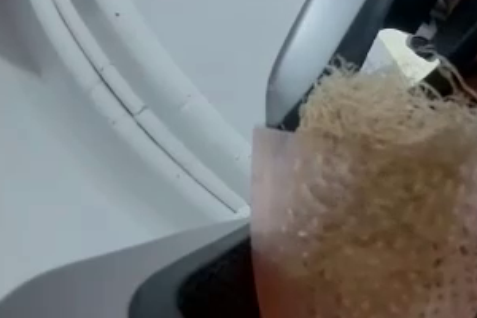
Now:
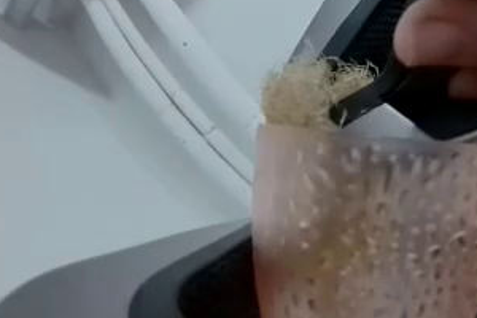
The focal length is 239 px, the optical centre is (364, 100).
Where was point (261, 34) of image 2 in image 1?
[201, 9]
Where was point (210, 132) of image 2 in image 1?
[142, 114]
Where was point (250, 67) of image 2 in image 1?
[187, 44]
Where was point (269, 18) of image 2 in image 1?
out of view
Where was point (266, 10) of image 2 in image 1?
out of view
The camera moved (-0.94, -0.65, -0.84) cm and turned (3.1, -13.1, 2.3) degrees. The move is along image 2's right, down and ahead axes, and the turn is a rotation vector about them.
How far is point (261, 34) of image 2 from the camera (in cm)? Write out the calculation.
Same point in image 1: (201, 9)
Lens distortion: too large to triangulate
Depth ≈ 83.3 cm
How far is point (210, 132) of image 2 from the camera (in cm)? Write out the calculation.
Same point in image 1: (142, 114)
Lens distortion: too large to triangulate
Depth ≈ 64.0 cm
